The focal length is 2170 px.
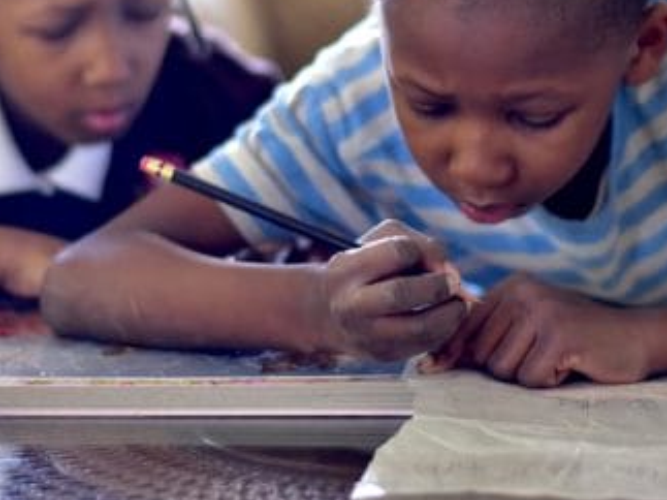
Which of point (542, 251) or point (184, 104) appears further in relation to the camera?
point (184, 104)

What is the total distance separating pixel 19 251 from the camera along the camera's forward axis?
1.38m

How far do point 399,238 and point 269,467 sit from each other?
0.55ft

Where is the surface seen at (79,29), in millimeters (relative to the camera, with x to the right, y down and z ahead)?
(-171, -149, 1475)

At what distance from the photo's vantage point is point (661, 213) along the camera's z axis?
4.26 feet

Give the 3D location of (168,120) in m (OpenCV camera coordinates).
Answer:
(-0.12, -0.10, 1.61)

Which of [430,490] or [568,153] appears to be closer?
[430,490]

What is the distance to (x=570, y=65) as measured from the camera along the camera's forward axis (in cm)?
110

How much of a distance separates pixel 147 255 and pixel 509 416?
0.97ft

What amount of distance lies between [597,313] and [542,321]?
0.04 metres

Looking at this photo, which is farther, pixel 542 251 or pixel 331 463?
pixel 542 251

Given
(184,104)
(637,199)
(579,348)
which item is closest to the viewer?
(579,348)

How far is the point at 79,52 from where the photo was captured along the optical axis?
147 cm

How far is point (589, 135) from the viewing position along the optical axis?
114 cm

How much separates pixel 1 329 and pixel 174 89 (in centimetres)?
42

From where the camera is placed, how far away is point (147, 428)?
103 cm

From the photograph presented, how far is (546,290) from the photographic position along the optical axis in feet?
3.60

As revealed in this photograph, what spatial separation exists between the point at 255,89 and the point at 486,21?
1.96 feet

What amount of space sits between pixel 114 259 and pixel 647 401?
337 millimetres

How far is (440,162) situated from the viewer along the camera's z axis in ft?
3.72

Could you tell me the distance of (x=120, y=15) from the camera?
1.47m

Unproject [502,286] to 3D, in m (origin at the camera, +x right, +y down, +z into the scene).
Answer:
(0.09, 0.02, 1.11)

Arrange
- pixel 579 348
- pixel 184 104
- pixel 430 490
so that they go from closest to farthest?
pixel 430 490 → pixel 579 348 → pixel 184 104
